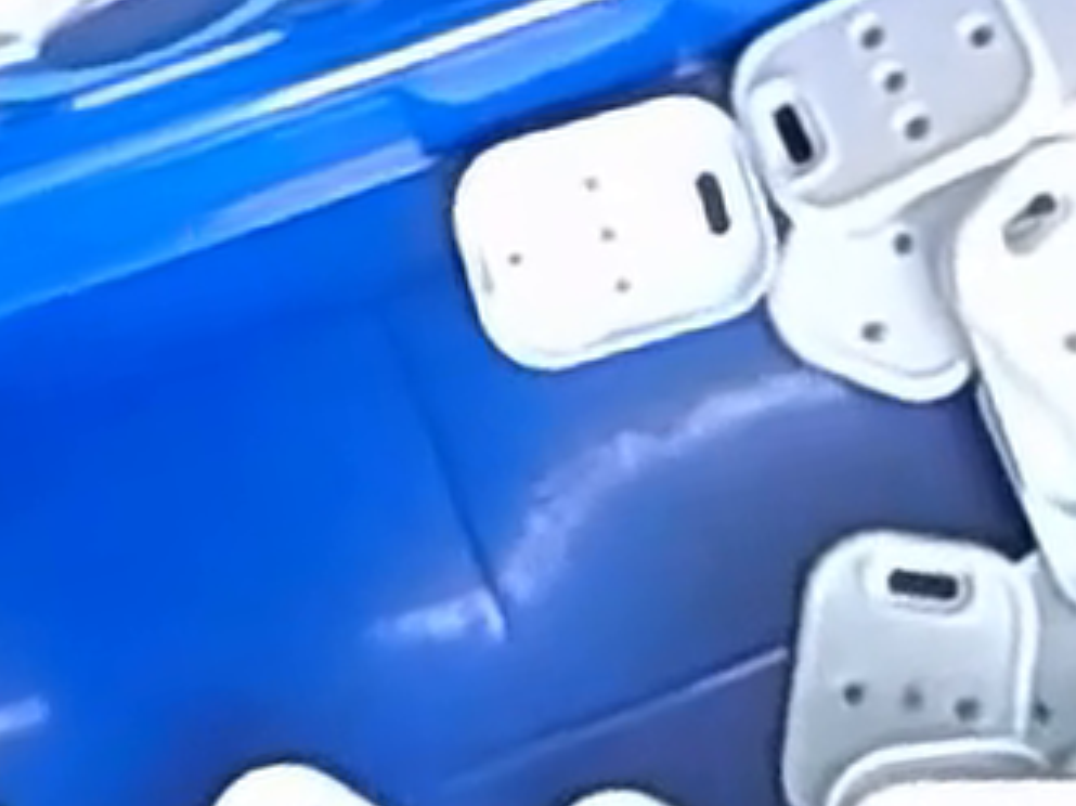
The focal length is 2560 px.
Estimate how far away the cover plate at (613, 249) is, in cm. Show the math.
Edge pixels: (465, 279), (761, 188)
True span ≈ 4.1 cm
Apparent span = √((761 − 465)² + (279 − 188)²) = 310 px
Depth = focal length × true span ÷ apparent span = 2560 × 4.1 ÷ 310 = 33.9 cm
